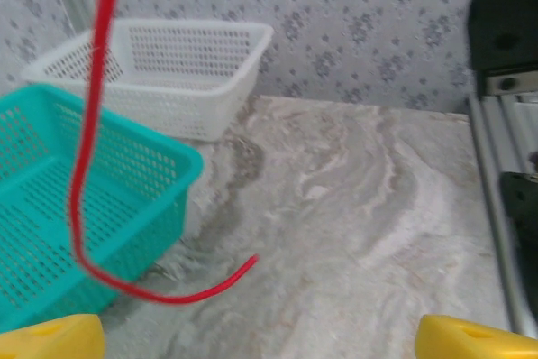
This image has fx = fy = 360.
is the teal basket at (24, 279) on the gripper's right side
No

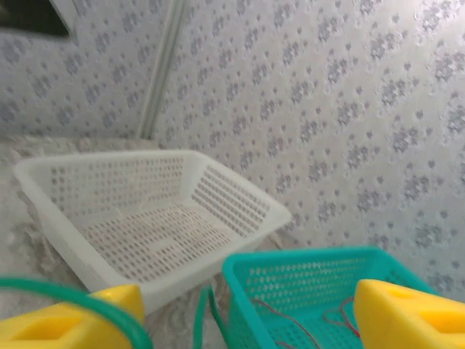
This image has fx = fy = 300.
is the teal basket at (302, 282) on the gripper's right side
Yes

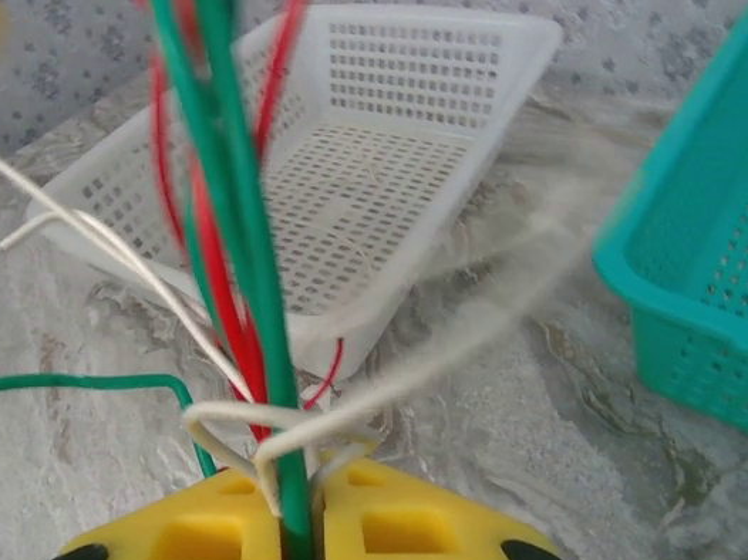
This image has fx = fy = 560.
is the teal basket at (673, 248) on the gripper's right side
Yes

